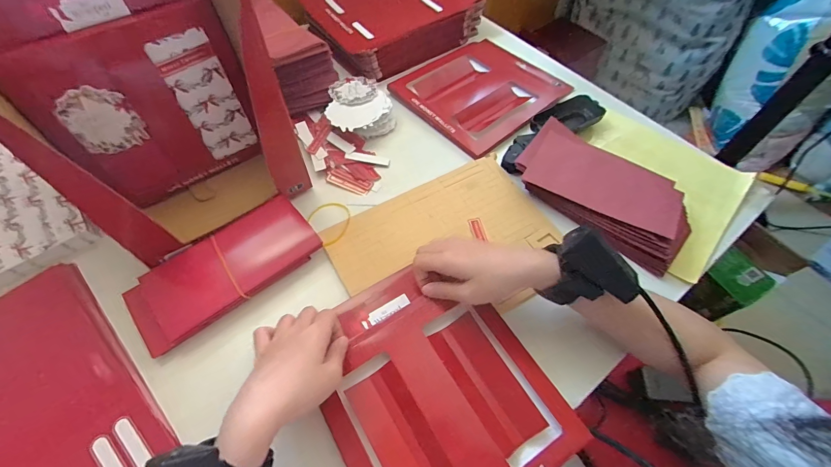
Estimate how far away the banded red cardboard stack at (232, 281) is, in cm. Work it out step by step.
Opposite edges: (135, 326), (302, 216)
Real size: about 21.9 cm
Apparent size = sqrt((302 - 135)^2 + (326 - 216)^2) = 200 px
Focal length: about 370 px
Depth = focal length * real size / apparent size = 370 * 21.9 / 200 = 40.5 cm
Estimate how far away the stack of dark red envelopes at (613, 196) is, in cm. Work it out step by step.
Opposite edges: (530, 141), (684, 243)
Real size: about 23.4 cm
Apparent size = sqrt((684 - 530)^2 + (243 - 141)^2) = 185 px
Depth = focal length * real size / apparent size = 370 * 23.4 / 185 = 46.8 cm
